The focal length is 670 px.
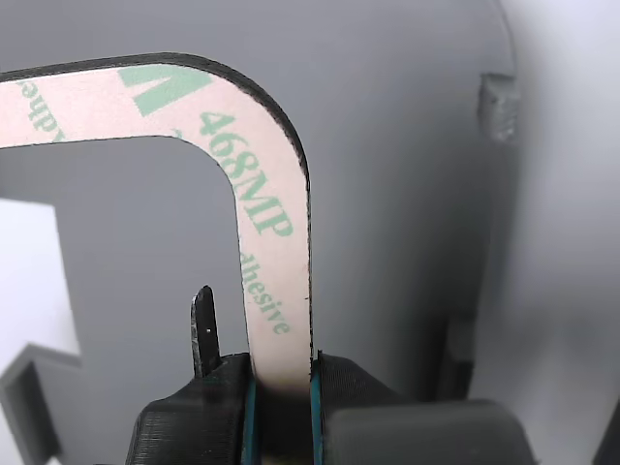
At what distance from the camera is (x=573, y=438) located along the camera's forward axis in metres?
0.272

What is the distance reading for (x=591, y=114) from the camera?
206 mm

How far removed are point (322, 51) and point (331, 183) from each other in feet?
0.123

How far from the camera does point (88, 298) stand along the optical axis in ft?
0.737

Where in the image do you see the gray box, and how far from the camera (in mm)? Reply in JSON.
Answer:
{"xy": [407, 193], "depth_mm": 181}

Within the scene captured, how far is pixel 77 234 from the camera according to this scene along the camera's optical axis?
21.2 centimetres

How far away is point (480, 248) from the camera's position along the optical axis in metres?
0.184

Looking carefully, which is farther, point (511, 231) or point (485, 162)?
point (511, 231)

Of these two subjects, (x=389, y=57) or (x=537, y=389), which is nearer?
(x=389, y=57)

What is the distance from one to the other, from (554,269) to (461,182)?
0.269ft

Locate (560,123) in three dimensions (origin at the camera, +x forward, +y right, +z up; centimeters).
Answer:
(21.0, 8.1, 4.2)

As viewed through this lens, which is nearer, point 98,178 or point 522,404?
point 98,178

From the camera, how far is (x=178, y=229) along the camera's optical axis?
201 millimetres

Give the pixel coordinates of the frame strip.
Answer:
(271, 193)

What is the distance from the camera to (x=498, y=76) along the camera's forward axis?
15.7 centimetres

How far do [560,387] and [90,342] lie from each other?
7.53 inches

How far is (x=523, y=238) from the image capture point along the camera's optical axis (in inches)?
9.17

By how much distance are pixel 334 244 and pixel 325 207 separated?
12 millimetres

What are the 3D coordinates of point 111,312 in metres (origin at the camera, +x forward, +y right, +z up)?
(0.225, -0.074, -0.023)
